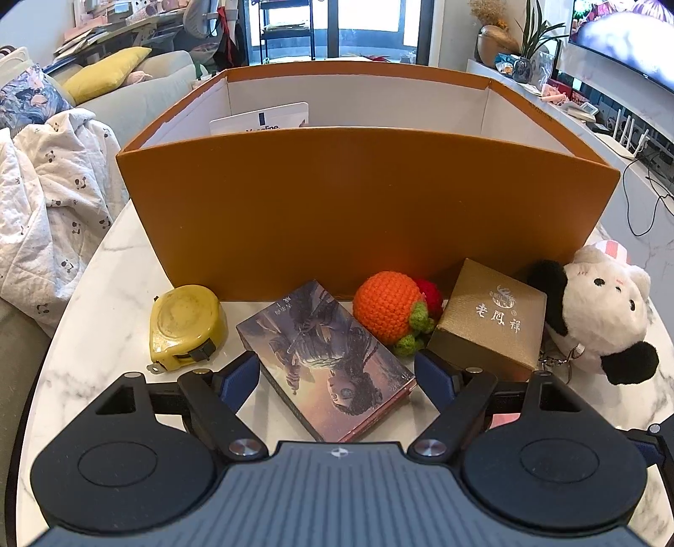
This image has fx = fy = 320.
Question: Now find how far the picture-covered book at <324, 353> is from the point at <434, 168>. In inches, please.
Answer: 4.2

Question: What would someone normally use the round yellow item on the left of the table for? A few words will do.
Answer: Measuring lengths

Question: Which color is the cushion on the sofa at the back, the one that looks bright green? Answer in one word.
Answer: Yellow

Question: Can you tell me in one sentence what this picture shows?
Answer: A dark gripper reaches over a marble-look table holding a large orange-brown box and several small items, with a living room behind.

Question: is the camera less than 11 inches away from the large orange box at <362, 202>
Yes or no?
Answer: yes

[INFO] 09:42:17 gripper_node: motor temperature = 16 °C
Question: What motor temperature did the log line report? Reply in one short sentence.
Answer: The log reported a motor temperature of 16 °C.

